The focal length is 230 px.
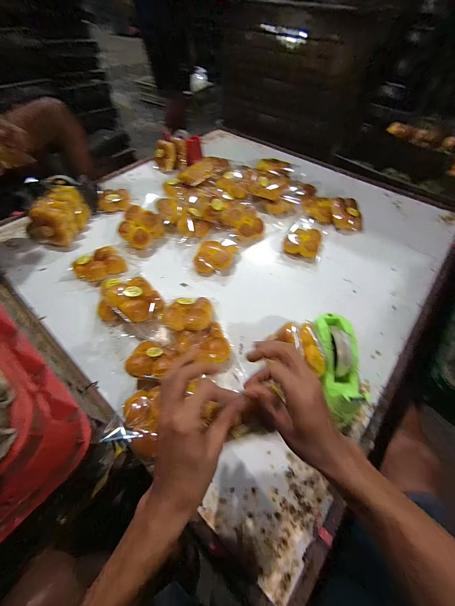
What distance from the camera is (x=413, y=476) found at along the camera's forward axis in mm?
458

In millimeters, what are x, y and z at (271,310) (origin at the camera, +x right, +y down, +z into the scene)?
(122, 22, 635)

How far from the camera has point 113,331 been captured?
555 millimetres

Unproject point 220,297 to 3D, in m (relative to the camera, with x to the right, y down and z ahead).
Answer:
(-0.019, -0.015, 0.618)

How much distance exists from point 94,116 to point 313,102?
5.759ft

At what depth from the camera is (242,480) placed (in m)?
0.404

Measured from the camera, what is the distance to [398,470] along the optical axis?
473 mm

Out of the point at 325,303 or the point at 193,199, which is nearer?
the point at 325,303

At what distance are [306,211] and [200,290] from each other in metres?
0.481

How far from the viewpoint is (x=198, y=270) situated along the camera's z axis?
658 mm

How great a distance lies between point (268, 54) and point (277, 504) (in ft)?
5.269

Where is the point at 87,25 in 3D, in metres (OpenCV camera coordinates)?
(-0.940, -1.861, 1.546)

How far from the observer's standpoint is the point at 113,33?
1653 millimetres

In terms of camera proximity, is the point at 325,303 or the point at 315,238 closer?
the point at 325,303

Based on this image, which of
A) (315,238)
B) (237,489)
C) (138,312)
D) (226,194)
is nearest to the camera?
(237,489)

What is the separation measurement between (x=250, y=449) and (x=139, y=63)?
2683 millimetres

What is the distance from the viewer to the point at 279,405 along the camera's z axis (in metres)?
0.249

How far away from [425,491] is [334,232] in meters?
0.683

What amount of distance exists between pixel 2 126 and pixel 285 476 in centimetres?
103.9

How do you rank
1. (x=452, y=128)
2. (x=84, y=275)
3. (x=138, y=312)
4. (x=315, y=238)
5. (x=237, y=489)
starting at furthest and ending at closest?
(x=452, y=128) > (x=315, y=238) > (x=84, y=275) > (x=138, y=312) > (x=237, y=489)

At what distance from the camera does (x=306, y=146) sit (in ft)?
4.034

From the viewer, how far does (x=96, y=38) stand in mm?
1596

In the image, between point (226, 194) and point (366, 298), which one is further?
point (226, 194)
